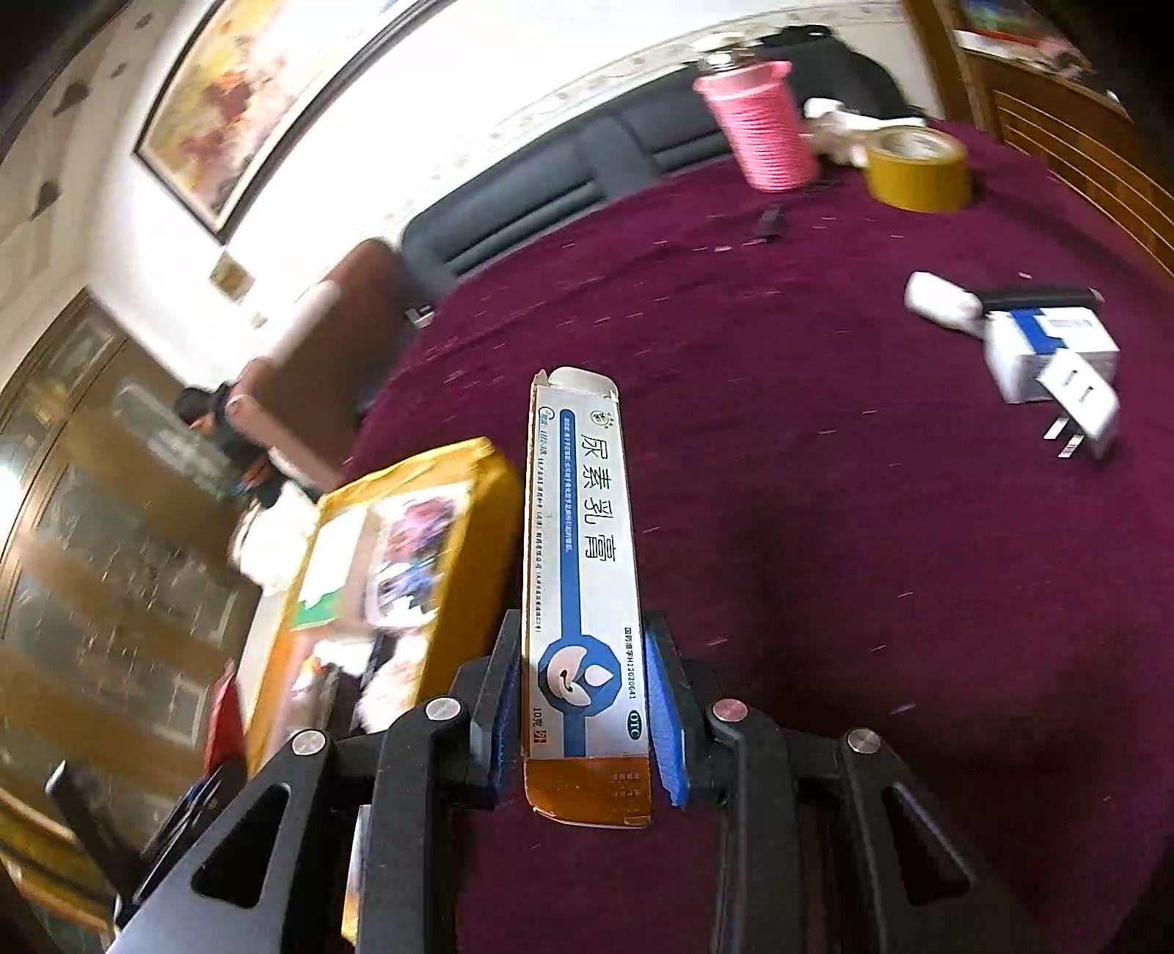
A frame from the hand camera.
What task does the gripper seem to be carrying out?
Picking up or moving a small carton

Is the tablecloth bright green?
No

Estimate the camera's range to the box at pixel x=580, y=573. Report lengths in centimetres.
11.5 centimeters

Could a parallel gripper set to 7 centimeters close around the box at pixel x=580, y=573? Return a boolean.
True

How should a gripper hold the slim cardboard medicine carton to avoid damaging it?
Gently by its sides, without crushing

